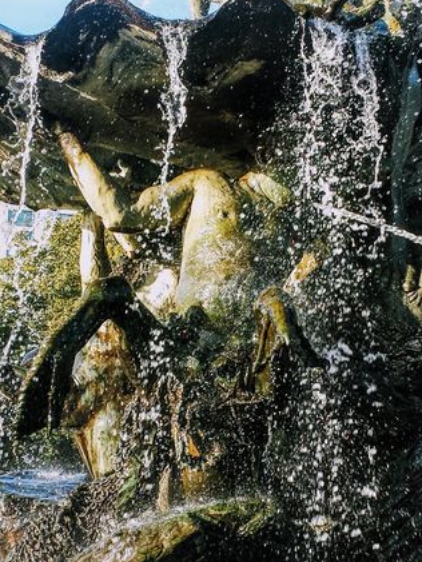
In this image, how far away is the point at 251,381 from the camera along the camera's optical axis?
6668 millimetres

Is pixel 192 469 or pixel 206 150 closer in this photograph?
pixel 192 469

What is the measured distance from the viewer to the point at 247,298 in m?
7.09

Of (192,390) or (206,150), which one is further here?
(206,150)

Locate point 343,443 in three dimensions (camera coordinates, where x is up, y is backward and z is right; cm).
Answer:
(-92, -698, 75)

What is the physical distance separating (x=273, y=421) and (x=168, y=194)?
1872mm

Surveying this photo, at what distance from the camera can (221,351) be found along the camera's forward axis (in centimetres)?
676

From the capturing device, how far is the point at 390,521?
6960 millimetres

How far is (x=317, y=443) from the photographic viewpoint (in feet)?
22.7

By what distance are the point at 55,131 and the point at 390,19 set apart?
2185 millimetres

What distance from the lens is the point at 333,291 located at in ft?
23.7

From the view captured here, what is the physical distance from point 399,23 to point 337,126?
74 cm

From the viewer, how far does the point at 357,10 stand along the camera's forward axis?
730cm

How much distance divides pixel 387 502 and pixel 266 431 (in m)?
0.85

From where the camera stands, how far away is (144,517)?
6.32 meters

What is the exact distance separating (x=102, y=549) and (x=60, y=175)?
11.1 ft

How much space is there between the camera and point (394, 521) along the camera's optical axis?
6.98 metres

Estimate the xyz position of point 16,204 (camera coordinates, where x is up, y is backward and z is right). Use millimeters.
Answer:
(577, -9383, -1469)

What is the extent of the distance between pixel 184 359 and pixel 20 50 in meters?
1.99

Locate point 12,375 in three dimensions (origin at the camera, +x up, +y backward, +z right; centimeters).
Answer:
(-54, -710, -113)
